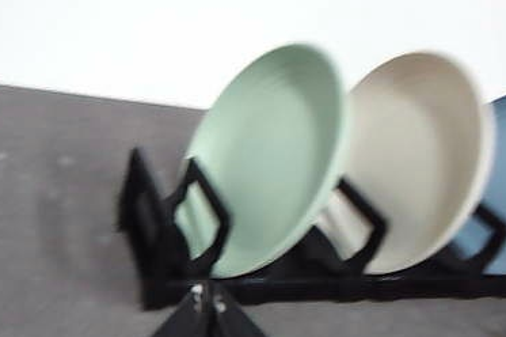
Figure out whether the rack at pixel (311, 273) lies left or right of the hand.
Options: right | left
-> right
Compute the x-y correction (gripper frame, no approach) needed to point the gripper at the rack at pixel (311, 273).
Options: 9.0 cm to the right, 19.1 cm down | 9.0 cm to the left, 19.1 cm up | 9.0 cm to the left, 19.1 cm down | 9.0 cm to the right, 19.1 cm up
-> 9.0 cm to the right, 19.1 cm down
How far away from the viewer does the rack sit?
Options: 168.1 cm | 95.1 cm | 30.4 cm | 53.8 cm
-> 53.8 cm
